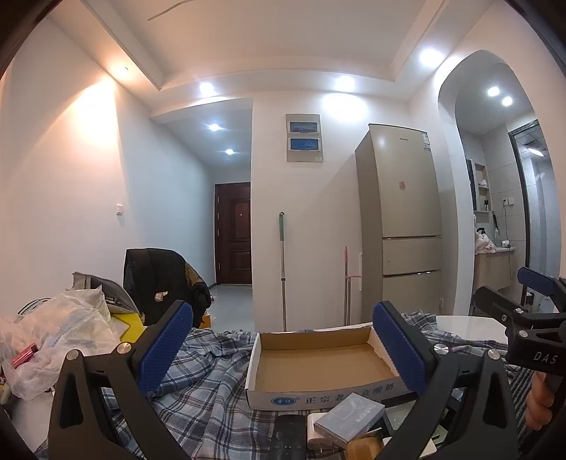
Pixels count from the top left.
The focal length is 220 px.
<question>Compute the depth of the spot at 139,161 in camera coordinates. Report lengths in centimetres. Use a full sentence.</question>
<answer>Seen from the camera, the spot at 139,161 lies at a depth of 187.2 centimetres.</answer>
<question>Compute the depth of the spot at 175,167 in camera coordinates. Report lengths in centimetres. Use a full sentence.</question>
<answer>Seen from the camera, the spot at 175,167 lies at a depth of 272.3 centimetres.</answer>
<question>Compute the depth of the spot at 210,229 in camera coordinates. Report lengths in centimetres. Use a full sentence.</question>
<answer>Seen from the camera, the spot at 210,229 lies at a depth of 426.4 centimetres.</answer>
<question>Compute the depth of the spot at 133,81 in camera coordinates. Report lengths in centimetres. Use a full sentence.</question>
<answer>Seen from the camera, the spot at 133,81 lies at a depth of 128.3 centimetres.</answer>
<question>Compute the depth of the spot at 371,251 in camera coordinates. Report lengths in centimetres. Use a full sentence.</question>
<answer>Seen from the camera, the spot at 371,251 lies at a depth of 152.5 centimetres.</answer>
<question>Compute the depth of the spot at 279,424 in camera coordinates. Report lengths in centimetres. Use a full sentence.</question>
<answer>Seen from the camera, the spot at 279,424 lies at a depth of 18.8 centimetres.</answer>
